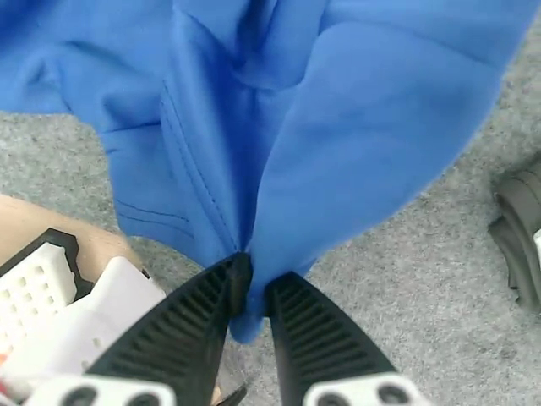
Need depth of the spot at (352, 342) from the camera. Answer in a sentence.
It's roughly 9.2 centimeters from the lens.
Along the viewing direction, how far away is the spot at (221, 145)? Answer in a sentence.
It's roughly 14.9 centimeters from the lens.
So how far away from us is the spot at (54, 22) in this picture? Tell me briefly.
15.3 centimeters from the camera.
Find the distance between the spot at (368, 386) and the camera. Tell me briefly.
Depth: 7.6 centimeters.
Estimate the distance between the camera and the spot at (265, 250). Tell me briefly.
13.0 centimeters.
